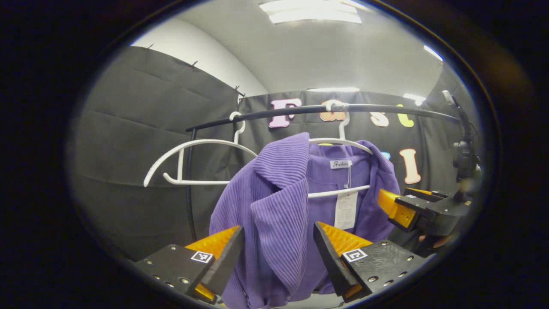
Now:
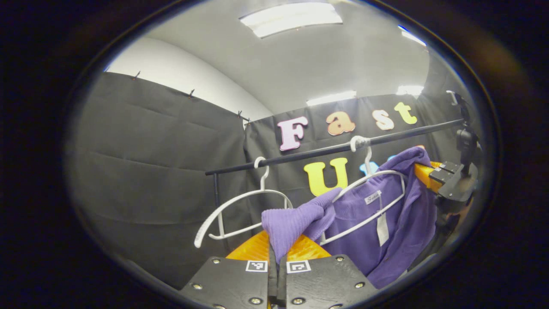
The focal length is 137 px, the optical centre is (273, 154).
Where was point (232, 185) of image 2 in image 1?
[213, 155]
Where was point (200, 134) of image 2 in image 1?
[193, 101]
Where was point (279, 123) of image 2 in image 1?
[272, 102]
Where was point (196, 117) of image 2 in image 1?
[193, 85]
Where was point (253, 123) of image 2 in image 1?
[248, 98]
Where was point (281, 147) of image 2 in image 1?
[270, 124]
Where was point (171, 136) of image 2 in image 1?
[165, 99]
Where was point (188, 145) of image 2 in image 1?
[179, 110]
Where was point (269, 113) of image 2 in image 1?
[265, 92]
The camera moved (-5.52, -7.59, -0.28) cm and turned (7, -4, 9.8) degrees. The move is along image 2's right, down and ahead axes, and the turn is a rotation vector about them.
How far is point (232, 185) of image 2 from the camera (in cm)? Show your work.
In image 1: (213, 155)
Lens distortion: small
Without the rotation = (213, 155) rotated by (-7, 4, -9.8) degrees = (226, 181)
Shift in x = 226 - 232 = -6 px, too small to triangulate
Estimated depth ~ 106.4 cm
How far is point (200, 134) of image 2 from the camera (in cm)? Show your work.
In image 1: (193, 101)
Lens distortion: too large to triangulate
Estimated depth ~ 100.6 cm
